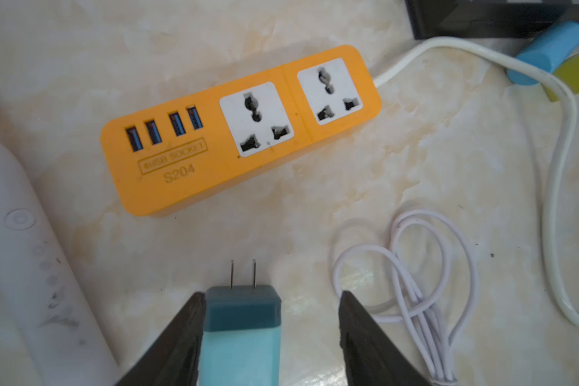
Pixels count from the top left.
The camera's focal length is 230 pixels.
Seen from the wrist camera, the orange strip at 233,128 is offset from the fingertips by 2.2 centimeters to the left.
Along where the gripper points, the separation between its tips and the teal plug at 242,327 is 0.6 centimeters.
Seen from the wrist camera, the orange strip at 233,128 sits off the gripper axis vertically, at 5.4 centimeters up.
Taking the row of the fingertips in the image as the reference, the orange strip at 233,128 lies above it.
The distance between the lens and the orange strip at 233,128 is 12.2 centimeters.
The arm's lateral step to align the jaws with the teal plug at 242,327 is 1.6 centimeters to the left.
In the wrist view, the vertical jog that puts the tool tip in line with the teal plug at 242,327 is 2.3 centimeters down.
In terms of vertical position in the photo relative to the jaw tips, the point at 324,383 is further down.
